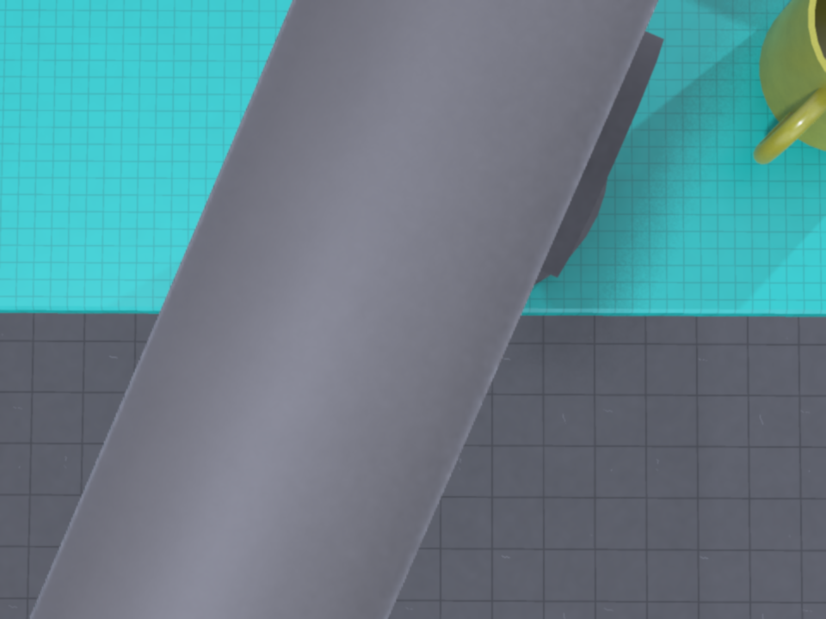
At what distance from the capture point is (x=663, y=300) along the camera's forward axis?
2.735 feet

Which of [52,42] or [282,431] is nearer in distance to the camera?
[282,431]

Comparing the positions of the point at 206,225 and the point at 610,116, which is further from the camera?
the point at 610,116

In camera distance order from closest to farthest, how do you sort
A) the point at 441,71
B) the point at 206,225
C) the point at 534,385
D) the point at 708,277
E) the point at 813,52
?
the point at 441,71 → the point at 206,225 → the point at 813,52 → the point at 708,277 → the point at 534,385

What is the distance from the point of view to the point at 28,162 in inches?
33.05

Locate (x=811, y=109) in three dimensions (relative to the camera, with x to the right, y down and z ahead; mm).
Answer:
(187, -94, 747)

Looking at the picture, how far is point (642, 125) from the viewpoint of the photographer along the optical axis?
2.756ft

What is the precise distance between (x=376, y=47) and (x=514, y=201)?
0.156 ft

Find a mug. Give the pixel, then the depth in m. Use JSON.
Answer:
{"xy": [795, 78], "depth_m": 0.778}

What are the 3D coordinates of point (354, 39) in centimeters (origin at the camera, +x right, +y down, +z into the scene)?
(-1.3, -6.1, 36.1)

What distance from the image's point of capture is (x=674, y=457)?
1753mm

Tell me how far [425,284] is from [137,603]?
98 millimetres

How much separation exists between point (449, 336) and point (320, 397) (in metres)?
0.033

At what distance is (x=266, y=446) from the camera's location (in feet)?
1.182

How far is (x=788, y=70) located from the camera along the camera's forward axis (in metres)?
0.785

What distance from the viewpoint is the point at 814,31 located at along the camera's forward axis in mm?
736

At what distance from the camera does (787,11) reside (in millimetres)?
793

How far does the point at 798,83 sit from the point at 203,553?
507 millimetres
